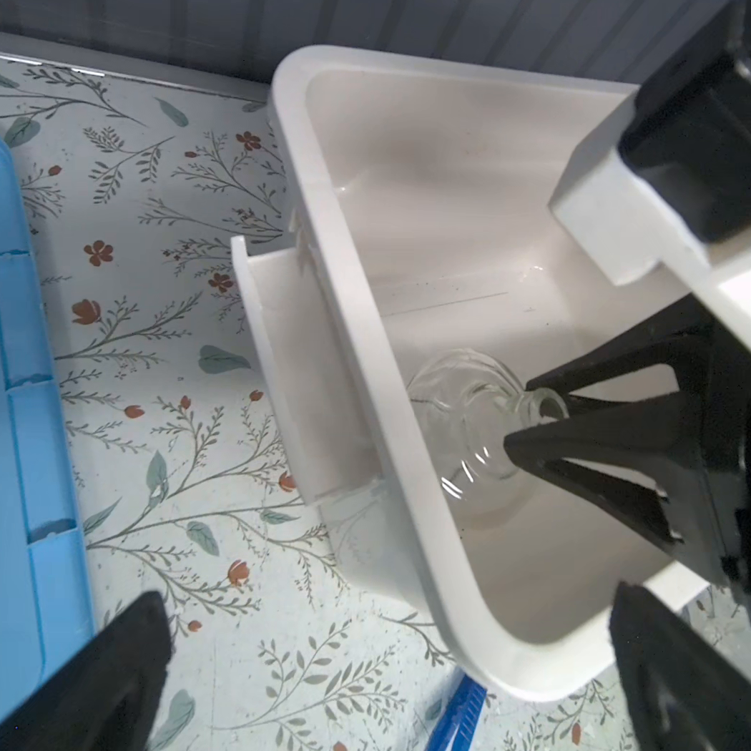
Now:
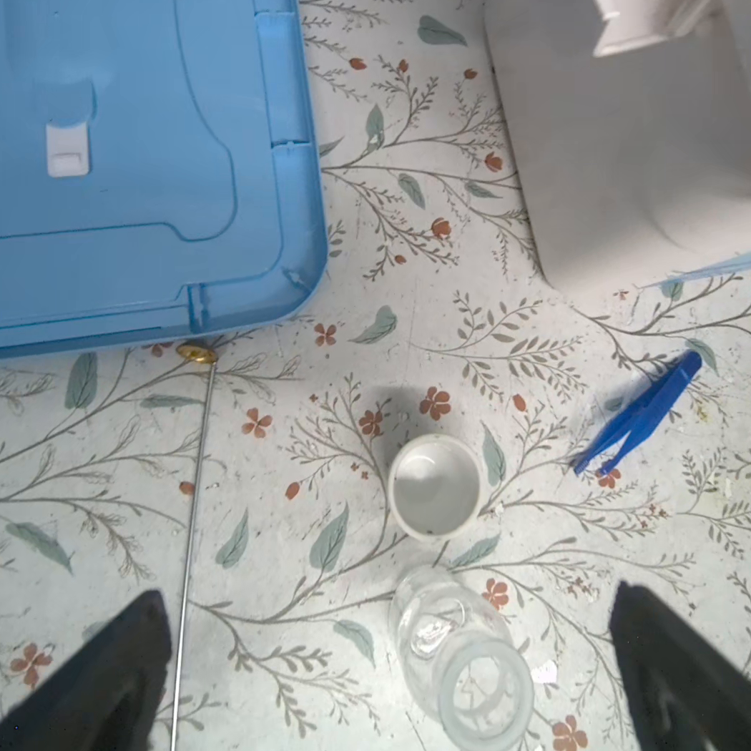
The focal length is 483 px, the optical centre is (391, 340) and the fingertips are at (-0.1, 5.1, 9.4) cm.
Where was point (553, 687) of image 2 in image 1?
out of view
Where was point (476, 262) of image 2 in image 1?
[279, 600]
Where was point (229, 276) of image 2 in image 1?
out of view
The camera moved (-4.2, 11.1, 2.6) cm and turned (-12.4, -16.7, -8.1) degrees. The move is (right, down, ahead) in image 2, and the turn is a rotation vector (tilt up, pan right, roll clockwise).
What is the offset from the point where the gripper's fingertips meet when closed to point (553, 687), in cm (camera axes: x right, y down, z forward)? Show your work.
Match in image 1: out of view, so can't triangulate
Estimated depth ≈ 24.6 cm
Right of the camera ≈ 8.2 cm
Down from the camera ≈ 16.6 cm
From the fingertips = (right, down, depth) − fingertips = (8.2, 16.6, 24.6) − (-0.1, 5.1, 9.4) = (8.3, 11.5, 15.2) cm
Between the fingers? no
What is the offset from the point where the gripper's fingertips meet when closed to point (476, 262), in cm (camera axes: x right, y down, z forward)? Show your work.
Match in image 1: (279, 600)
Lens distortion: small, but non-square pixels can throw off triangulation
Estimated depth ≈ 27.7 cm
Right of the camera ≈ 4.9 cm
Down from the camera ≈ -4.2 cm
From the fingertips = (right, down, depth) − fingertips = (4.9, -4.2, 27.7) − (-0.1, 5.1, 9.4) = (5.0, -9.3, 18.3) cm
Between the fingers? no
